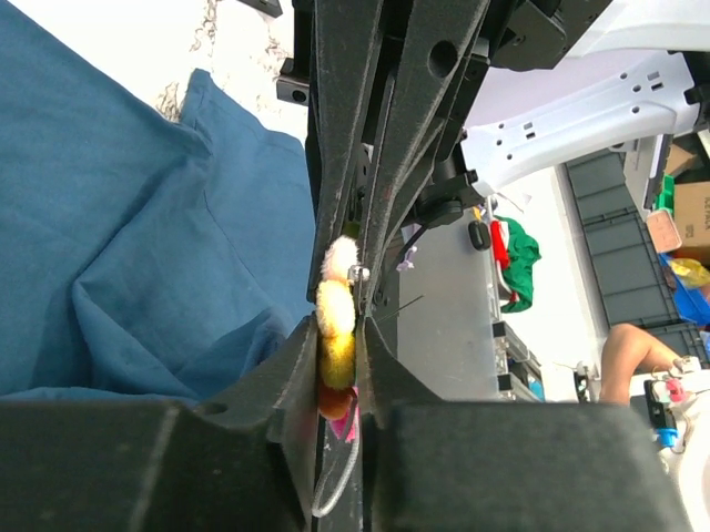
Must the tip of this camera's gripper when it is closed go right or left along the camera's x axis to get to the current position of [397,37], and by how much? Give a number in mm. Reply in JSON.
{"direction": "right", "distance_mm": 18}

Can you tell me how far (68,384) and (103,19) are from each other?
0.806 feet

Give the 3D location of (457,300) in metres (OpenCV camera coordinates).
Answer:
(0.173, 0.052, 0.760)

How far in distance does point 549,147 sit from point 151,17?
0.359m

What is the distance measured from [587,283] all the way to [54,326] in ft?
8.289

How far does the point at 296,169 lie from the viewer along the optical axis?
42.6cm

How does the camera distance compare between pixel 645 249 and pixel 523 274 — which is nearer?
pixel 523 274

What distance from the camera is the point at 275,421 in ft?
0.216

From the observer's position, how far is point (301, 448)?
92mm

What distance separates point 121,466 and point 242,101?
0.419 metres

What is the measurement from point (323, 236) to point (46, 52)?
0.242 metres

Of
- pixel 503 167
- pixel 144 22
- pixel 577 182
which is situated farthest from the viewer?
pixel 577 182

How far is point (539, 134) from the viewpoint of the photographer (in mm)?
412

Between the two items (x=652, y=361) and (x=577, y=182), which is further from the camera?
(x=577, y=182)

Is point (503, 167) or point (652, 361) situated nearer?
point (503, 167)

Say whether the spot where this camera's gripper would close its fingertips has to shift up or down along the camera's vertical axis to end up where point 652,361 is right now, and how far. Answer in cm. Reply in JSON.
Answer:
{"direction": "down", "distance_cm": 18.8}

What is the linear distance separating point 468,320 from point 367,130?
686mm

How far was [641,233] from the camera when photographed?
2.302 metres

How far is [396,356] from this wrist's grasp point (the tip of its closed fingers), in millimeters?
390

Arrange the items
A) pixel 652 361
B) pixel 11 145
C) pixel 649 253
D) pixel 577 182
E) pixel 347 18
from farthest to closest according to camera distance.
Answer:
pixel 577 182 > pixel 649 253 > pixel 652 361 > pixel 11 145 > pixel 347 18

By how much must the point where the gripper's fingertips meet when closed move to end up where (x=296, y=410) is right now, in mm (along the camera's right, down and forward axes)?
(-5, 9, -64)

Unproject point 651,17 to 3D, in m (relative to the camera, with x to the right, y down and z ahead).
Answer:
(0.167, -0.145, 0.246)

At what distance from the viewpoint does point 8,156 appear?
0.224m

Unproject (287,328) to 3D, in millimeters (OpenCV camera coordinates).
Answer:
(-32, 26, 200)

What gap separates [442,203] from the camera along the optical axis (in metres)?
0.468

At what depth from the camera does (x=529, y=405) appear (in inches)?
1.34

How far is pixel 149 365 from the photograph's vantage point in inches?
8.19
